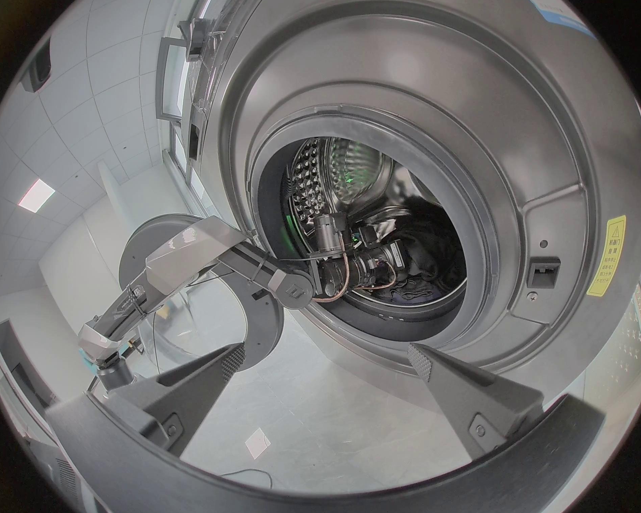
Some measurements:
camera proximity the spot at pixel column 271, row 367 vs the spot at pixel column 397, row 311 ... spot at pixel column 397, row 311
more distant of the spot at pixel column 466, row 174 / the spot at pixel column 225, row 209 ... spot at pixel column 225, row 209
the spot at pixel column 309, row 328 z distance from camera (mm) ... 457
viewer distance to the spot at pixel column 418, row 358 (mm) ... 81
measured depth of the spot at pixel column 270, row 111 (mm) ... 126
